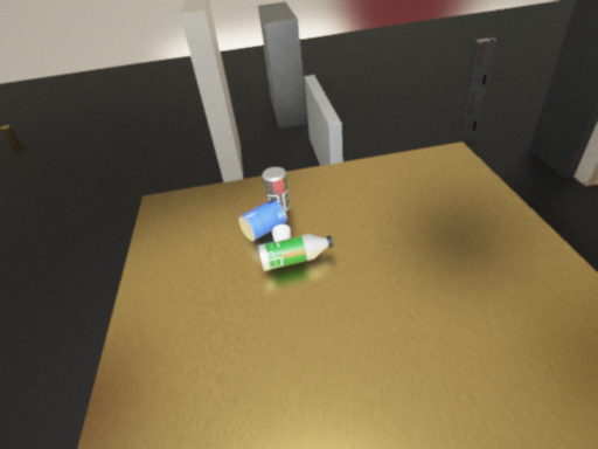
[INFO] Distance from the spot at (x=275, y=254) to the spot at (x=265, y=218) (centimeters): 13 centimetres
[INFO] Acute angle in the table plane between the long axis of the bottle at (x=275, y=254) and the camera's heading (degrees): 81 degrees
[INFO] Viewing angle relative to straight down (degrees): 50 degrees
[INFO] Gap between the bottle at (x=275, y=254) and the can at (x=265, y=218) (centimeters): 5 centimetres
